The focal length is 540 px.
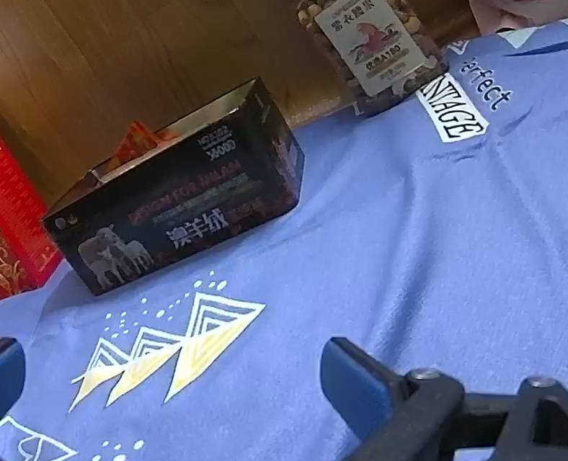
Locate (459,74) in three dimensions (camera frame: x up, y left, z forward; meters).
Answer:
(0.131, -0.155, 0.432)

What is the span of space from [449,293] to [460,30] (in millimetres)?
317

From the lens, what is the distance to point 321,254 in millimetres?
346

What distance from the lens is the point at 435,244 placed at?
0.29 m

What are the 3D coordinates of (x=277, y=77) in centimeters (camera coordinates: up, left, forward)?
(14.6, 0.3, 50.3)

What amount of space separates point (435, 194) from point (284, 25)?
0.24 metres

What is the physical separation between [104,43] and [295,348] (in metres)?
0.37

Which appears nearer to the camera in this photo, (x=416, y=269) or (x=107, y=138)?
(x=416, y=269)

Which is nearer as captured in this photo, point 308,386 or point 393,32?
point 308,386

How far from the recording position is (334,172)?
422 millimetres

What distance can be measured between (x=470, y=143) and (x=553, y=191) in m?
0.10

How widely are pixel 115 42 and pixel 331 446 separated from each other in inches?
17.12

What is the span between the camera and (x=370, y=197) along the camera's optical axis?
374mm

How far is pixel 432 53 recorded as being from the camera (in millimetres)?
418

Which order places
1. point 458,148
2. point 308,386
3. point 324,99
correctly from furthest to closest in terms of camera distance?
point 324,99
point 458,148
point 308,386

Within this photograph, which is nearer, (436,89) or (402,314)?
(402,314)

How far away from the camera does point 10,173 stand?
55.0cm

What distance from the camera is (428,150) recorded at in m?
0.38

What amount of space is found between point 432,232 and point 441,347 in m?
0.09

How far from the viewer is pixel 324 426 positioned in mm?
231

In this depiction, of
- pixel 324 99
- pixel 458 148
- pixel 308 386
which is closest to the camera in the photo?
pixel 308 386

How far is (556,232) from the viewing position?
0.24 m

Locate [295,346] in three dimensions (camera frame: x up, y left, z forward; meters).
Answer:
(-0.063, -0.007, 0.288)
